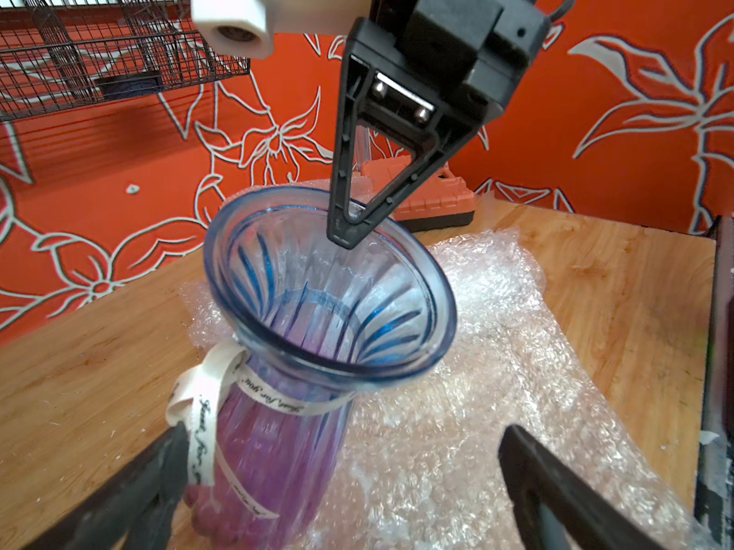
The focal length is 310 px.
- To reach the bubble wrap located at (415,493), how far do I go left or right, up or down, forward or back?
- 2.1 inches to the right, 6.5 inches down, 3.0 inches forward
